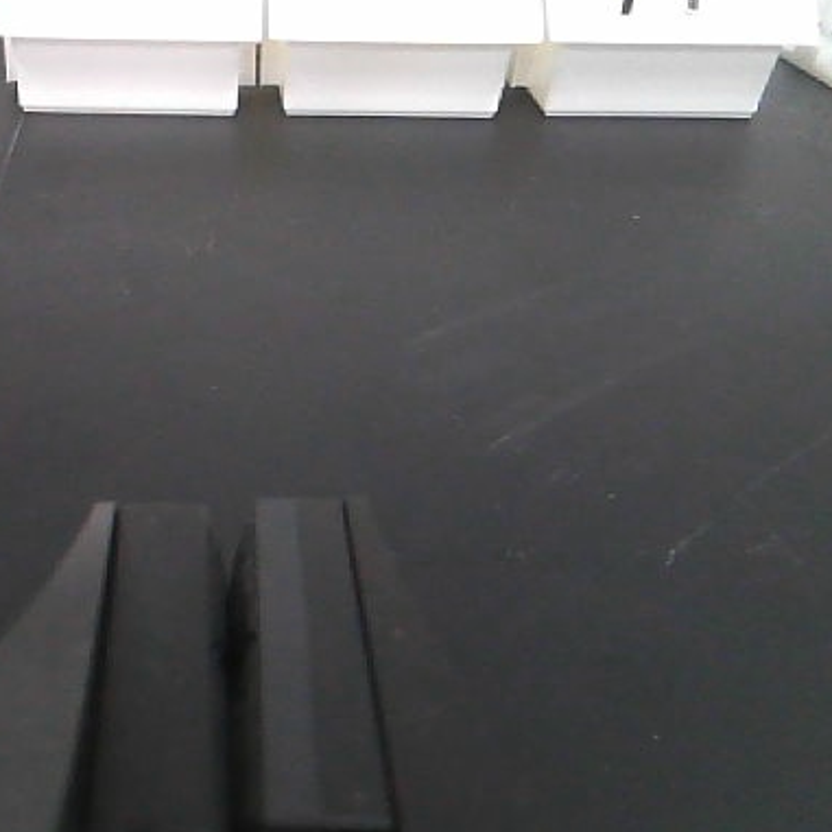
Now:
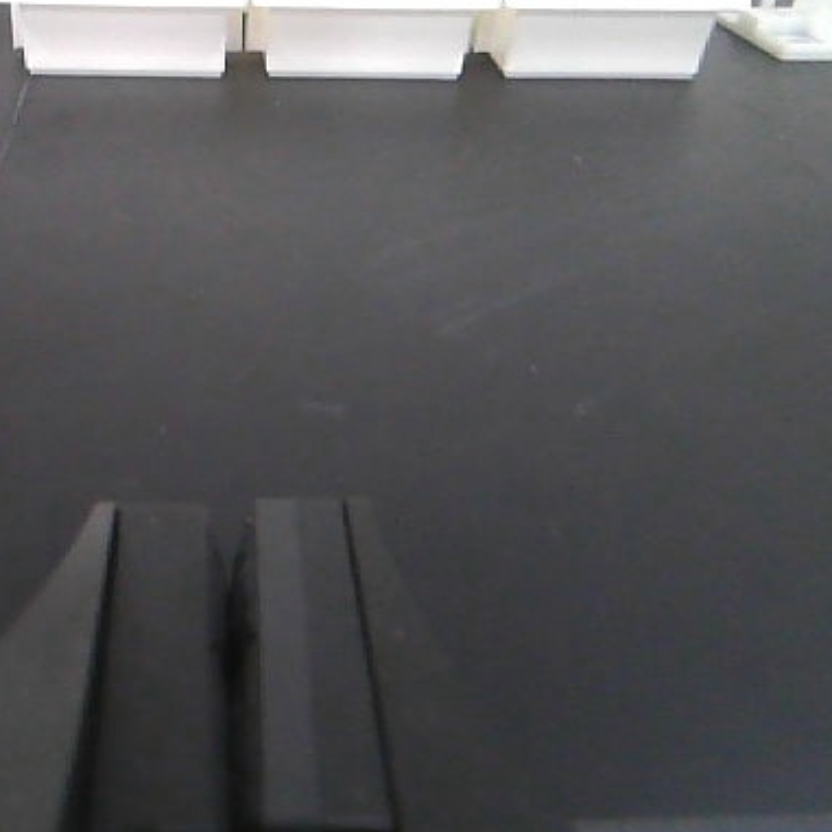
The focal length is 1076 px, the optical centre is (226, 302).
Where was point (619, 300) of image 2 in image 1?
[697, 397]
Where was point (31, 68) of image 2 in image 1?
[25, 105]
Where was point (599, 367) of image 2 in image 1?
[684, 489]
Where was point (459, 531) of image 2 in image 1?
[536, 726]
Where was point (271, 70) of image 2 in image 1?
[289, 108]
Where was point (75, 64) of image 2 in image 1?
[73, 101]
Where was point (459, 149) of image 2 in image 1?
[500, 203]
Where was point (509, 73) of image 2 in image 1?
[550, 111]
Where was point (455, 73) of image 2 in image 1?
[490, 111]
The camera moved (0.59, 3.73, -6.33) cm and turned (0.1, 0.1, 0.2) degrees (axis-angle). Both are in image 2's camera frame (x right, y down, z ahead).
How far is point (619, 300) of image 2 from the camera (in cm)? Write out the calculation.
Same point in image 1: (697, 397)
Lens distortion: small
Without the rotation = (697, 397) rotated by (-0.1, -0.1, -0.2) degrees = (695, 397)
Shift in y = 397 - 300 = 97 px
Pixels from centre = 397 - 302 = 95 px
Depth = (focal length * move down - pixels from centre * move ahead) / shift = (1076 * 3.73 - 95 * (-6.33)) / 97 = (4013.48 - (-601.35)) / 97 = 4614.83 / 97 = 47.6 cm
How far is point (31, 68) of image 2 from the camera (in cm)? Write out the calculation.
Same point in image 1: (25, 105)
Lens distortion: small
Without the rotation = (25, 105) rotated by (-0.1, -0.1, -0.2) degrees = (22, 108)
Shift in y = 108 - 68 = 40 px
Pixels from centre = 108 - 302 = -194 px
Depth = (focal length * move down - pixels from centre * move ahead) / shift = (1076 * 3.73 - (-194) * (-6.33)) / 40 = (4013.48 - 1228.02) / 40 = 2785.46 / 40 = 69.6 cm
